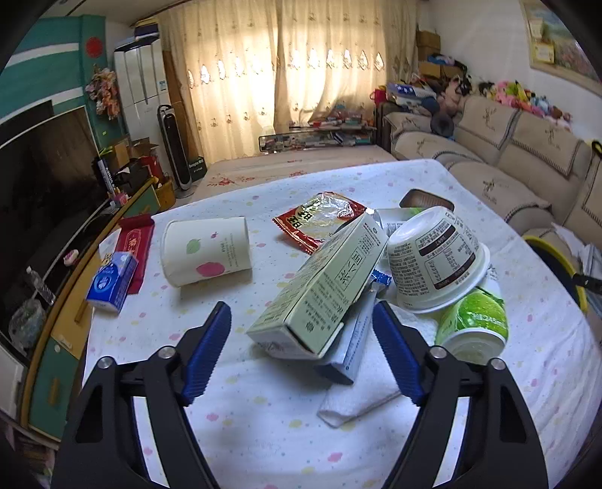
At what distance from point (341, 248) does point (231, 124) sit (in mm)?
2730

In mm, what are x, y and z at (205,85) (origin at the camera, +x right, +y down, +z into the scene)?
(-1046, -1827, 1970)

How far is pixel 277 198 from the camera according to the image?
0.317 m

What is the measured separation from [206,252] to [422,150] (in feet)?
5.736

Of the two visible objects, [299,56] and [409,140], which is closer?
[409,140]

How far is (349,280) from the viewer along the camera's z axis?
0.144 meters

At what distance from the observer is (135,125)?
1.616 meters

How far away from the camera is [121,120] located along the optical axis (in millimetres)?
1521

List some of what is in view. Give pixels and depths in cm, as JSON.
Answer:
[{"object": "green cup", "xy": [474, 324], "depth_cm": 10.5}, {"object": "upturned white tub", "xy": [433, 260], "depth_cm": 13.7}, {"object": "blue-and-white sachet", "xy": [352, 339], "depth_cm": 13.7}, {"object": "pale green carton", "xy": [324, 278], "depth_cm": 13.3}]

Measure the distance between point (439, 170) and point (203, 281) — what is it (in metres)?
0.440

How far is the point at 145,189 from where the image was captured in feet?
5.118

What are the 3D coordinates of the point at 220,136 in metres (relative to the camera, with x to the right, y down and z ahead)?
(-0.916, -1.317, 2.380)

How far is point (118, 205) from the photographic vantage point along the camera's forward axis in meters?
1.280

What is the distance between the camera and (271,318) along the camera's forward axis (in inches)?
5.10

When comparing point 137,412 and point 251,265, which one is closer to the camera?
point 137,412

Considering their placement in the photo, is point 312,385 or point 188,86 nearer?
point 312,385

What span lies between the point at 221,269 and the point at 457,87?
262.0cm

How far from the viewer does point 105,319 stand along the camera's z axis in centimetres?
19.2
